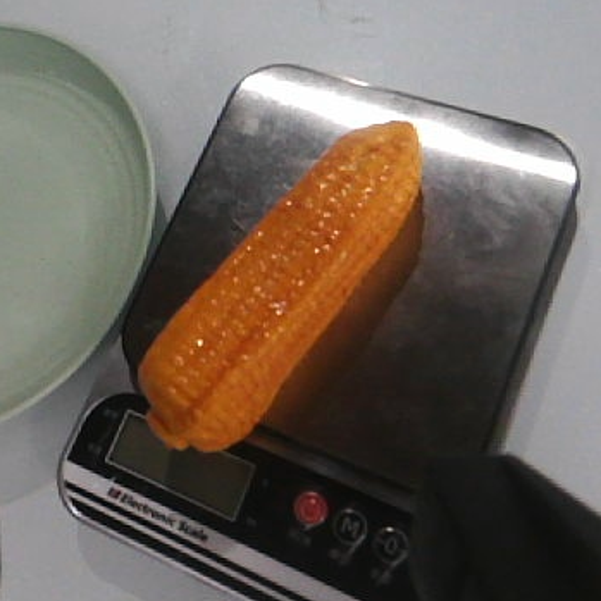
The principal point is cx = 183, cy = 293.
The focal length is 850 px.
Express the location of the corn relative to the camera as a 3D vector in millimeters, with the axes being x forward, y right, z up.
(269, 10, -25)
